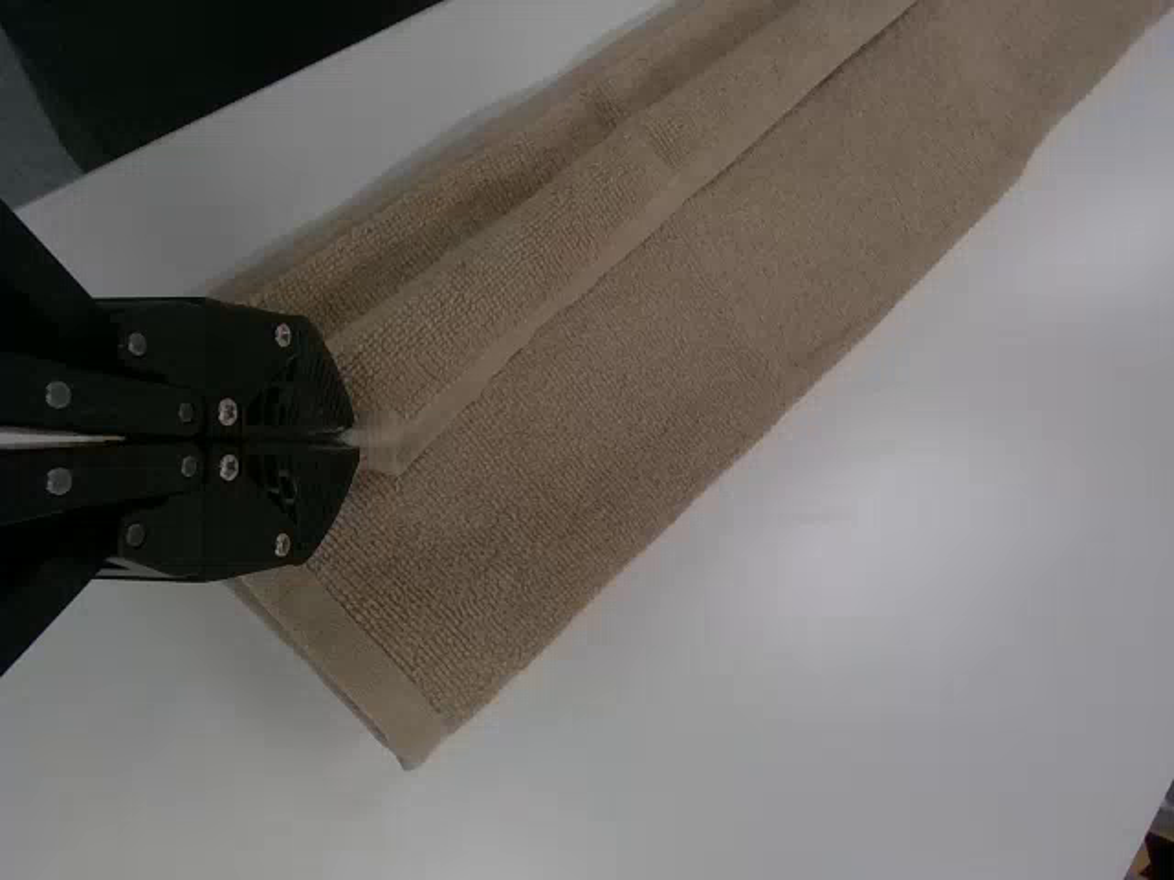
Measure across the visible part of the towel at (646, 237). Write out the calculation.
True size ≈ 16.7 cm
Opposite edges: (511, 99), (800, 394)
Size in the image = √((800 − 511)² + (394 − 99)²) = 413 px
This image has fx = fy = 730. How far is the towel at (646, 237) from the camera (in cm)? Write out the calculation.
Distance from the camera = focal length × true size / size in the image = 730 × 16.7 / 413 = 29.5 cm
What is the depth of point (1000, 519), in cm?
38.4
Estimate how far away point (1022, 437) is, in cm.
39.3
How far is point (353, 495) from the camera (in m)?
0.228
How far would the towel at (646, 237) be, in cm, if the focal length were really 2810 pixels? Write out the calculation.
Distance from the camera = focal length × true size / size in the image = 2810 × 16.7 / 413 = 113.6 cm
